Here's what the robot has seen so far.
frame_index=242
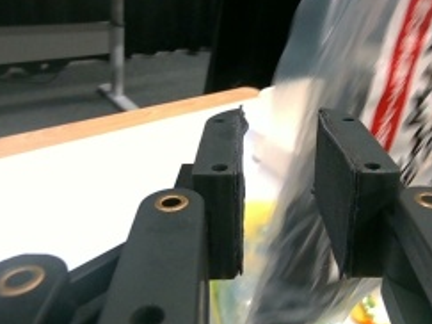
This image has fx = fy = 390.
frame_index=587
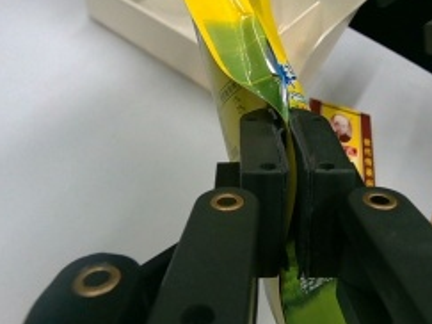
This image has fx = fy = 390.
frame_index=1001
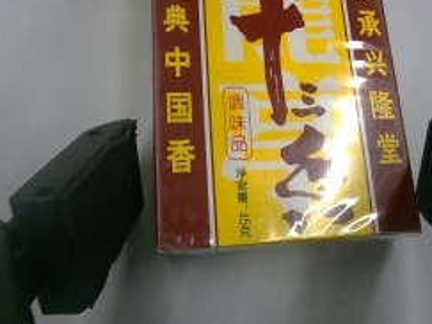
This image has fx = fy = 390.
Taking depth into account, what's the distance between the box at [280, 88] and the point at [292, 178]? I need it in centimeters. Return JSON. {"value_cm": 2.1}
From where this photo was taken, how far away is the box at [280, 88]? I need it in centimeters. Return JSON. {"value_cm": 8.8}
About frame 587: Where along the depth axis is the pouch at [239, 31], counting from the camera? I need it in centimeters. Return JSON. {"value_cm": 11.8}
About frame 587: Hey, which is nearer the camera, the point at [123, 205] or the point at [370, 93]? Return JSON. {"value": "point at [123, 205]"}
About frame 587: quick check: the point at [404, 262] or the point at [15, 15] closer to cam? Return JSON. {"value": "point at [404, 262]"}
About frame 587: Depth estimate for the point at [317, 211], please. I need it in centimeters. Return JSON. {"value_cm": 8.4}
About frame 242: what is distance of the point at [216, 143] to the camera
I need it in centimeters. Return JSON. {"value_cm": 9.5}
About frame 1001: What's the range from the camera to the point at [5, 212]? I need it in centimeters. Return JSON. {"value_cm": 10.2}
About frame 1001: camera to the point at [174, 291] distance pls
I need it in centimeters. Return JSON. {"value_cm": 9.9}
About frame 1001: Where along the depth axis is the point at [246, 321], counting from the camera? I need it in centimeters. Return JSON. {"value_cm": 9.9}
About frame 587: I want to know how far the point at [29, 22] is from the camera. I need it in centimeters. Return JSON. {"value_cm": 36.6}
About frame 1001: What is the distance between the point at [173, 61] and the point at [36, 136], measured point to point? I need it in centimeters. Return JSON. {"value_cm": 4.5}
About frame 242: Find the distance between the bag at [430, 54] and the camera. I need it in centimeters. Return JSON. {"value_cm": 13.6}
